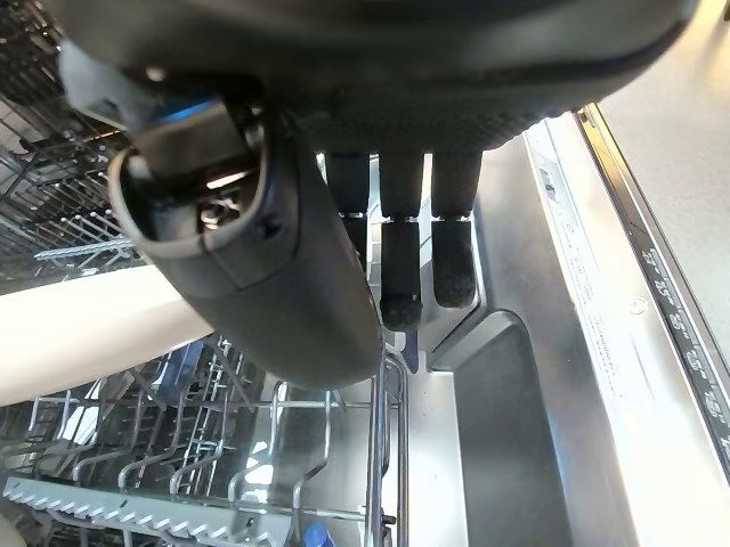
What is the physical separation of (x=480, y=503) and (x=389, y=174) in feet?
0.547

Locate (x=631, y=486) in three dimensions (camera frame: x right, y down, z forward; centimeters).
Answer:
(9.3, 7.0, 12.0)

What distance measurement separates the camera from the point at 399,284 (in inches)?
5.18

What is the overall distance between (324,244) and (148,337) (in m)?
0.152

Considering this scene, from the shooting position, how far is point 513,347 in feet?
0.590

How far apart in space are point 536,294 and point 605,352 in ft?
0.130

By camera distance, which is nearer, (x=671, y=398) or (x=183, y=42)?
(x=183, y=42)

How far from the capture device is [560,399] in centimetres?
15.0

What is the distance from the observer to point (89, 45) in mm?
43

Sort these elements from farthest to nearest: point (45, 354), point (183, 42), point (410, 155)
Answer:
1. point (45, 354)
2. point (410, 155)
3. point (183, 42)

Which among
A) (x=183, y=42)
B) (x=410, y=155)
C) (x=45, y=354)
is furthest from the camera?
(x=45, y=354)

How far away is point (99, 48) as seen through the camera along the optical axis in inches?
1.71

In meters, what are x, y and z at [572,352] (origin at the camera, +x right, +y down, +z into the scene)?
(0.091, 0.030, 0.151)

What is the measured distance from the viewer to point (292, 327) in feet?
0.246

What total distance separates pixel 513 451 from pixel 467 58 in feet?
0.561

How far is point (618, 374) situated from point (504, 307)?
2.38 inches

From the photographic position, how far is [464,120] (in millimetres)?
62

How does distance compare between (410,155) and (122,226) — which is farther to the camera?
(410,155)

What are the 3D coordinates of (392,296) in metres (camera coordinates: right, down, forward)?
(0.011, 0.004, 0.131)

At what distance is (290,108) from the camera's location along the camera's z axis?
0.057 metres

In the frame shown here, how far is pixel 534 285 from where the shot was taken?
0.176 meters

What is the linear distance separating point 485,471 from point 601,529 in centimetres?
6.1
